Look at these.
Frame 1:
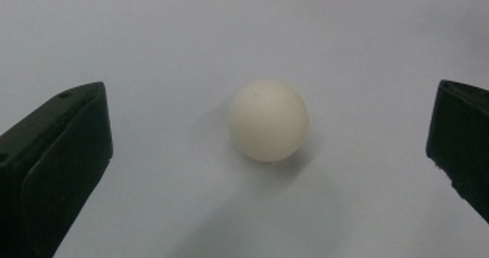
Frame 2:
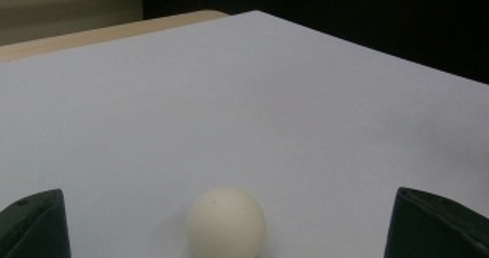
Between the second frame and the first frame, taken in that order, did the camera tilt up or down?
Down
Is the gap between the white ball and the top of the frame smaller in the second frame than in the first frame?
No
